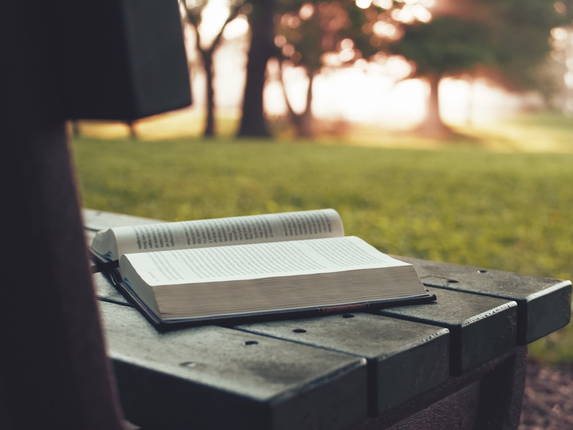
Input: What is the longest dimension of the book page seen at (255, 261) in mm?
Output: 204 mm
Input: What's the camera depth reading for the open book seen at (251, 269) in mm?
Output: 734 mm
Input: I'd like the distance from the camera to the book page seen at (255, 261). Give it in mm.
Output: 760 mm
